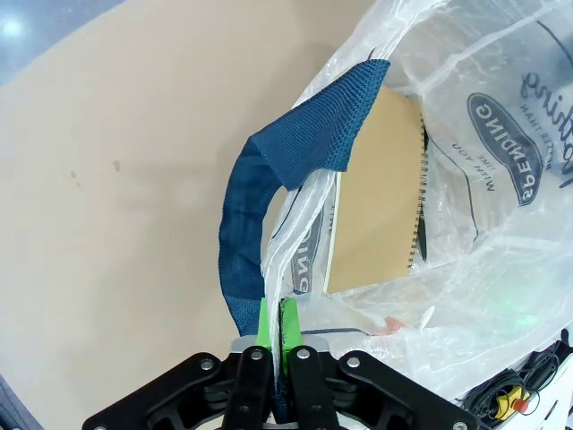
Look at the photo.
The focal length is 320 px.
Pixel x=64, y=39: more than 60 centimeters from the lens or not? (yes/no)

No

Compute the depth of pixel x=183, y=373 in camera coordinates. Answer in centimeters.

The camera is 9.0 centimeters from pixel x=183, y=373.

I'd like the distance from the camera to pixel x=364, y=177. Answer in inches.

8.7 inches from the camera.

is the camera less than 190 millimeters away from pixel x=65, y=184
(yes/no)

No

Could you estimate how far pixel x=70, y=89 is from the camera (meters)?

About 0.300 meters from the camera.

